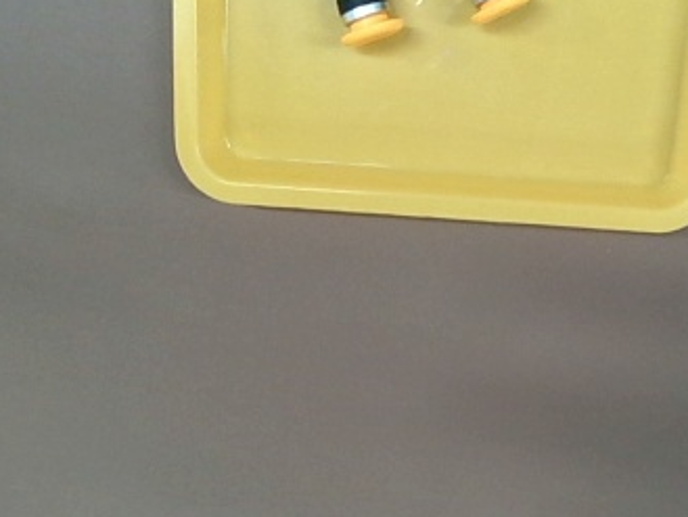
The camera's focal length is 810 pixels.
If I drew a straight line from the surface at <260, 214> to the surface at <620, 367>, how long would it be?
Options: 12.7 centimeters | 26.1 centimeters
26.1 centimeters
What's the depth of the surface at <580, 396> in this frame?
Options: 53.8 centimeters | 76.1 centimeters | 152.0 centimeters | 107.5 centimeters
53.8 centimeters
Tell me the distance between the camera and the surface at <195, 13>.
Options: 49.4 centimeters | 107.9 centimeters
49.4 centimeters
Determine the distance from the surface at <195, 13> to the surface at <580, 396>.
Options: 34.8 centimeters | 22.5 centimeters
34.8 centimeters
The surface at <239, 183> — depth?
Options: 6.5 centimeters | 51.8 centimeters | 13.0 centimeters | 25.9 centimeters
51.8 centimeters
